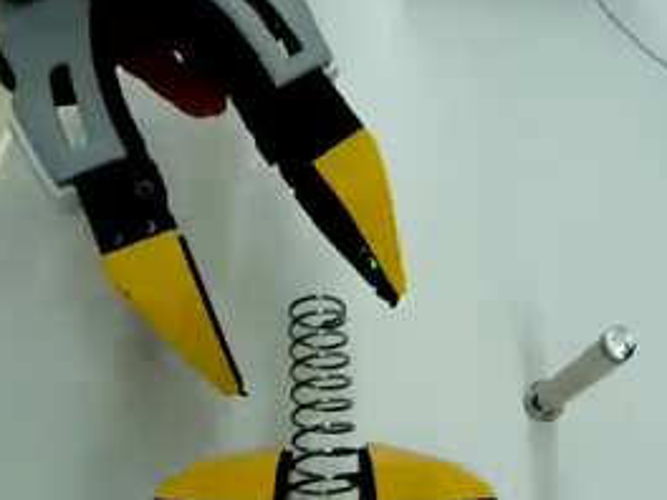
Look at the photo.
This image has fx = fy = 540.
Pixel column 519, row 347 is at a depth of 8.1 in.
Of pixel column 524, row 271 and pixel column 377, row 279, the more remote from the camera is pixel column 524, row 271.
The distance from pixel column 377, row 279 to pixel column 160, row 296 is 2.4 in.
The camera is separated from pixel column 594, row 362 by 5.9 in.
